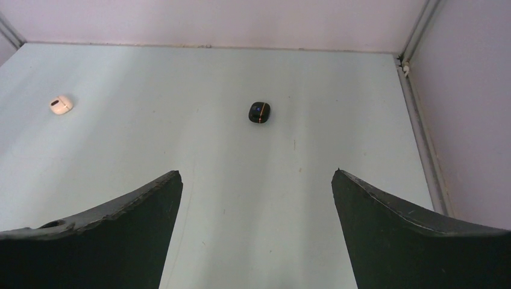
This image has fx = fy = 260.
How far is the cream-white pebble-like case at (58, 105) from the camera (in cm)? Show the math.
True span: about 4.4 cm
Edge pixels: (51, 109), (69, 100)
Apparent span = sqrt((69 - 51)^2 + (109 - 100)^2) = 20 px
Depth = focal length * true span / apparent span = 260 * 4.4 / 20 = 57.2 cm
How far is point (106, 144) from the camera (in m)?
0.561
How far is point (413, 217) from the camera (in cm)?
8.0
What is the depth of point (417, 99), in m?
0.599
